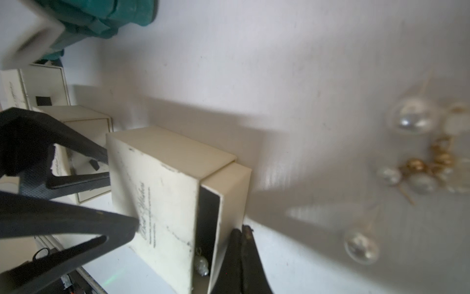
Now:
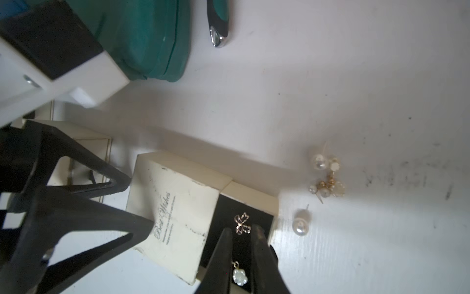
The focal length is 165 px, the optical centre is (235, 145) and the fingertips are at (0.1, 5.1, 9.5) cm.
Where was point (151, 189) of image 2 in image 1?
[126, 177]
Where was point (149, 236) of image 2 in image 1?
[135, 234]
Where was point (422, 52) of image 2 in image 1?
out of view
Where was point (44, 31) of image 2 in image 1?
out of view
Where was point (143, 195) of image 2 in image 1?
[122, 185]
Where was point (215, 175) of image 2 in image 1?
[205, 156]
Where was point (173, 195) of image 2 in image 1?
[147, 185]
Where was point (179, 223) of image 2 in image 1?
[160, 224]
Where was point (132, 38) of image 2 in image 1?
out of view
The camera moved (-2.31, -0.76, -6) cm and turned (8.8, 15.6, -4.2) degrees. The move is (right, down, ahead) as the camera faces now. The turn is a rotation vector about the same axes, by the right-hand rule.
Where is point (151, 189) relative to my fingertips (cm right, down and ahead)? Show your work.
Match in image 1: (126, 177)
Lens distortion: small
Without the rotation = (126, 177) rotated by (-8.8, -15.6, 4.2) degrees = (32, 205)
Shift in x = 32 - 151 = -119 px
Pixels from centre = 32 - 235 = -203 px
Depth = (focal length * move right - pixels from centre * move ahead) / shift = (165 * (-2.31) - (-203) * (-6)) / (-119) = (-381.15 - 1218) / (-119) = -1599.15 / (-119) = 13.4 cm
Right of the camera ≈ -6.9 cm
Down from the camera ≈ 3.3 cm
From the fingertips = (right, down, depth) - fingertips = (-6.9, 3.3, 13.4) - (0.1, 5.1, 9.5) = (-7.0, -1.8, 3.9) cm
Between the fingers? no
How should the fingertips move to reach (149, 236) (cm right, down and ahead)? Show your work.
Match in image 1: (135, 234)
Lens distortion: small
Without the rotation = (135, 234) rotated by (-8.8, -15.6, 4.2) degrees = (29, 289)
Shift in x = 29 - 149 = -120 px
Pixels from centre = 29 - 235 = -206 px
Depth = (focal length * move right - pixels from centre * move ahead) / shift = (165 * (-2.31) - (-206) * (-6)) / (-120) = (-381.15 - 1236) / (-120) = -1617.15 / (-120) = 13.5 cm
Right of the camera ≈ -7.1 cm
Down from the camera ≈ 6.9 cm
From the fingertips = (right, down, depth) - fingertips = (-7.1, 6.9, 13.5) - (0.1, 5.1, 9.5) = (-7.2, 1.8, 4.0) cm
Between the fingers? no
